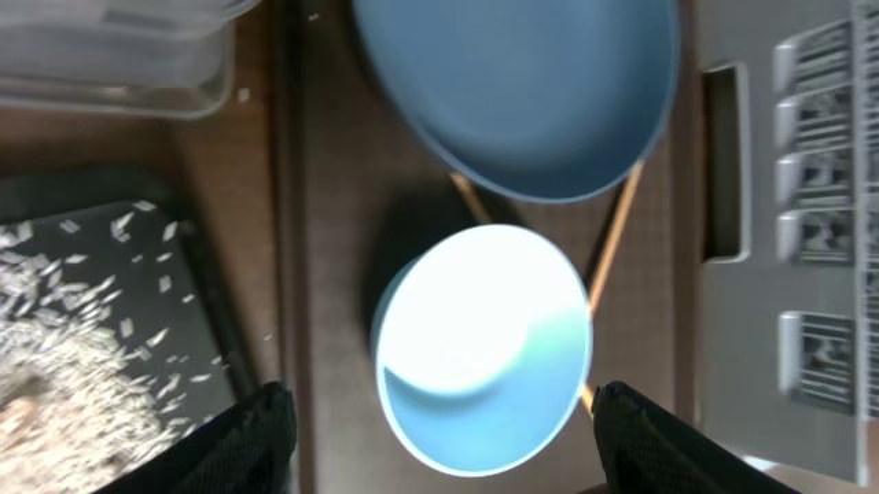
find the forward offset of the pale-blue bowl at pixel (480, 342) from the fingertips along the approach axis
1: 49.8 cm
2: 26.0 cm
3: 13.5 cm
3
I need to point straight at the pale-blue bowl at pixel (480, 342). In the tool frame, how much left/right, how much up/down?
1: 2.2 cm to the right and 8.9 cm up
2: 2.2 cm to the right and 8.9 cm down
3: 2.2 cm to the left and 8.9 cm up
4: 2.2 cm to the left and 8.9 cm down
2
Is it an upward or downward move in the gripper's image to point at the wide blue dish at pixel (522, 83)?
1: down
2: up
2
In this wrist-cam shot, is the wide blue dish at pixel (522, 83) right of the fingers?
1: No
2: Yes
2
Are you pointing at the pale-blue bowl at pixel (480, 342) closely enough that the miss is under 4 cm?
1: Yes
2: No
2
